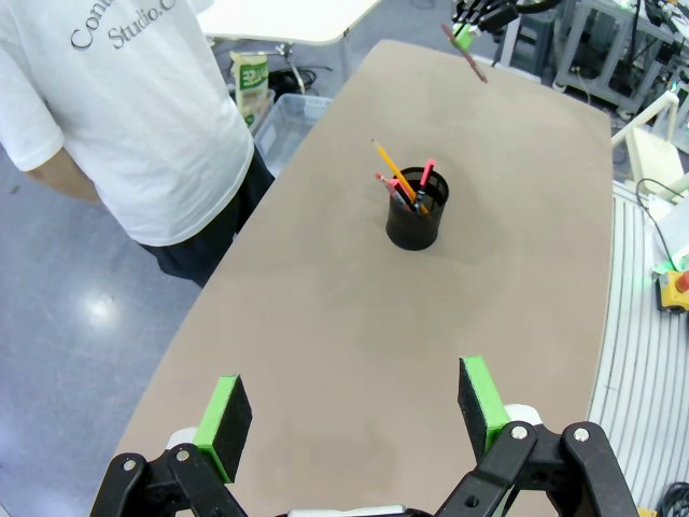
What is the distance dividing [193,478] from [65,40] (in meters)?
0.58

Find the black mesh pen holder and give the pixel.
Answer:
[415, 219]

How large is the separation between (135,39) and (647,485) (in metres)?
1.18

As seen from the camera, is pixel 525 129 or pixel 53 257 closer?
pixel 525 129

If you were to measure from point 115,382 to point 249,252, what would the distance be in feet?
4.28

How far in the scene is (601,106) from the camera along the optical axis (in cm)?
206.1

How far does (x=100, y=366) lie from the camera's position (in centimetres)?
147.1

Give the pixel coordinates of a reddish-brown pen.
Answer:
(469, 59)

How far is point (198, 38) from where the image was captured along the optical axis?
584mm

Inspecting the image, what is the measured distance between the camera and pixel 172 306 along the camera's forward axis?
5.226ft

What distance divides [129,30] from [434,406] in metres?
0.69

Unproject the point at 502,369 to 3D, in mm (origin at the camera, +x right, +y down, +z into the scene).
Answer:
(218, 145, 502)

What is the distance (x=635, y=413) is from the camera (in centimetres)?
56.6

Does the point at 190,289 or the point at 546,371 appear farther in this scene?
the point at 190,289

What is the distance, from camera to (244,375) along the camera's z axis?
1.679 ft

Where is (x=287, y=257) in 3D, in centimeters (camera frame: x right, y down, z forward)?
(-8.8, -1.2, 59.3)

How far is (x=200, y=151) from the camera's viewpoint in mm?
671

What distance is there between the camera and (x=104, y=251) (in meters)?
1.75

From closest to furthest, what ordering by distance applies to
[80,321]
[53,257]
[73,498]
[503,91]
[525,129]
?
[525,129]
[503,91]
[73,498]
[80,321]
[53,257]
